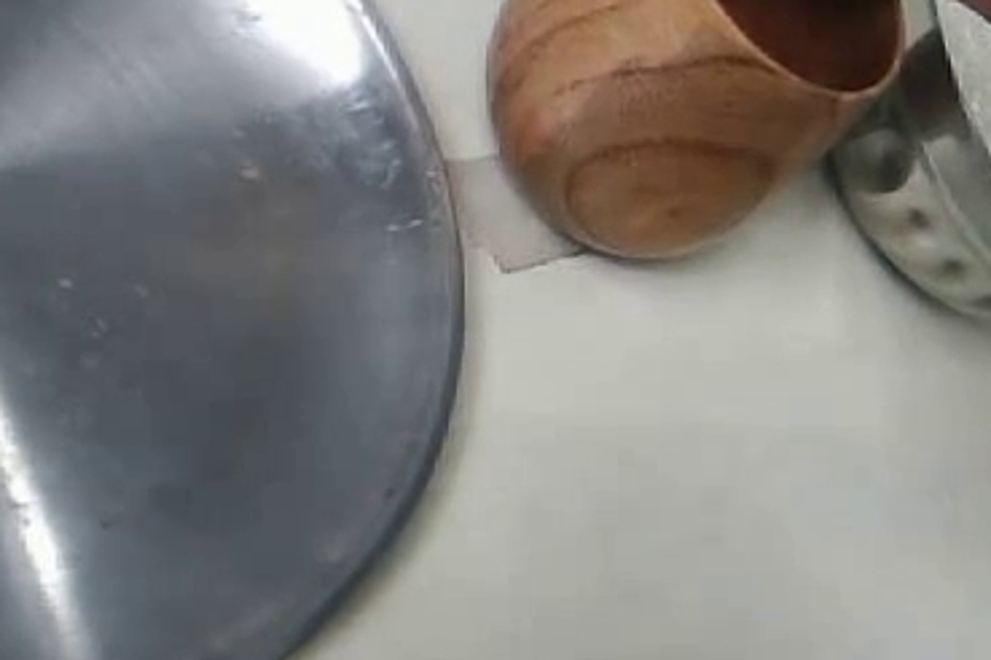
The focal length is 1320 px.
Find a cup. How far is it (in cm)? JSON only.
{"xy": [675, 71], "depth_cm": 26.3}
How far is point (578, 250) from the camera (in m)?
0.322
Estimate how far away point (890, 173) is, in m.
0.354
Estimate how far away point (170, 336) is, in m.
0.243
